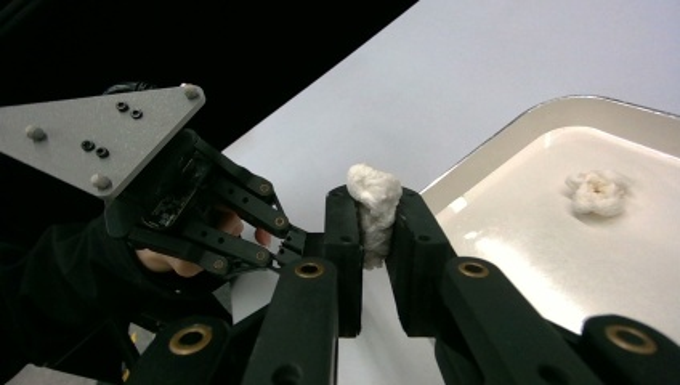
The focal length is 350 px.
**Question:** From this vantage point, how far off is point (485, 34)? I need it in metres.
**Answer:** Roughly 0.338 metres.

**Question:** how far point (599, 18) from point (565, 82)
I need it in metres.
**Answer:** I get 0.074 metres.

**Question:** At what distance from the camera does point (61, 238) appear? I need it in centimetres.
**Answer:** Point (61, 238) sits about 34.3 centimetres away.

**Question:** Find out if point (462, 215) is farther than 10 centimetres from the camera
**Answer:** Yes.

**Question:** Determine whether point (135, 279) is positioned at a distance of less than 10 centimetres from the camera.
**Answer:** No.

